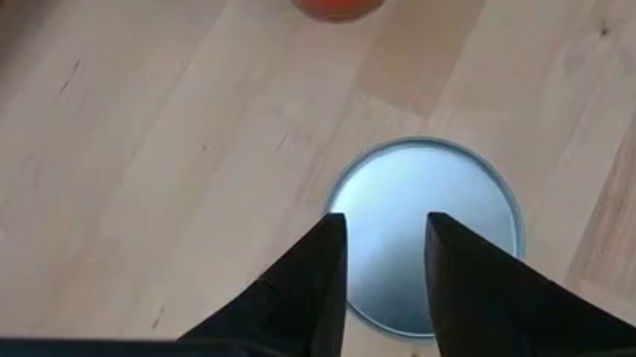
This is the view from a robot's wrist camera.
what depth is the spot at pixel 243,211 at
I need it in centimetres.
28.4 centimetres
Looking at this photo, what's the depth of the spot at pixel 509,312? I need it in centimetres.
6.5 centimetres
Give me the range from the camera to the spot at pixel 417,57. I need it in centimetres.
28.8 centimetres
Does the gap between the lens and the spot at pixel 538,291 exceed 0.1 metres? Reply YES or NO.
NO
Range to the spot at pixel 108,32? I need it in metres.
0.318 metres
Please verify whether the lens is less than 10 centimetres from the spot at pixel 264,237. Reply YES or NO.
NO
